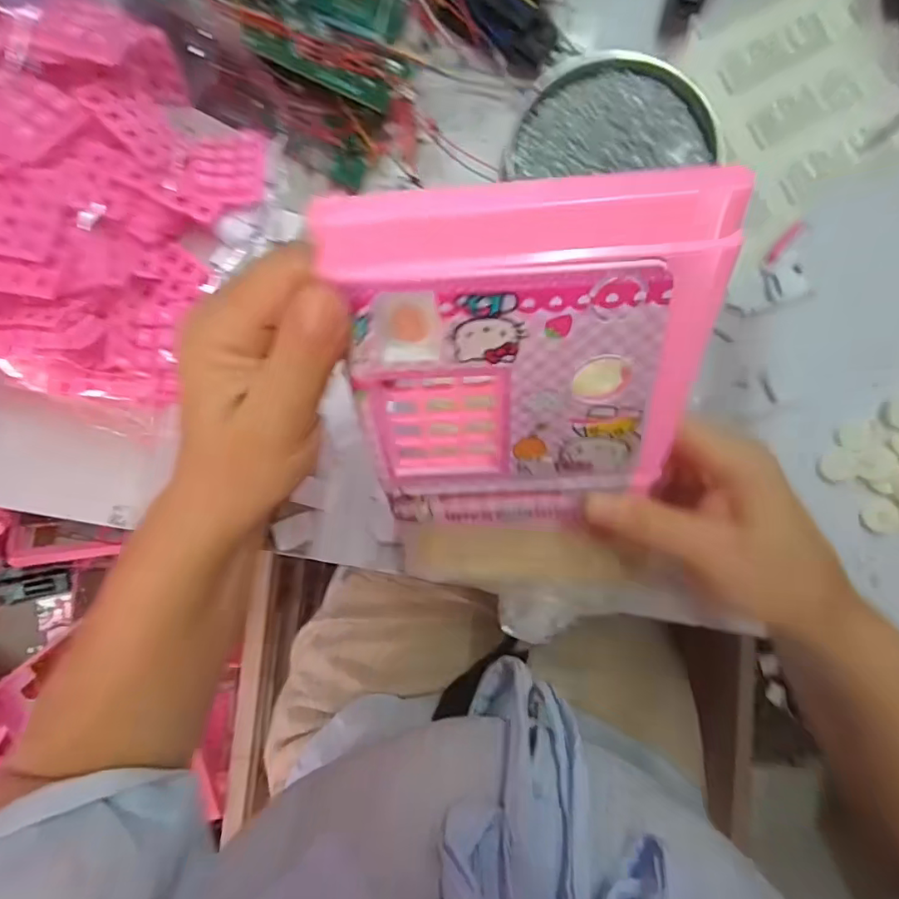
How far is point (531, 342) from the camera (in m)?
0.198
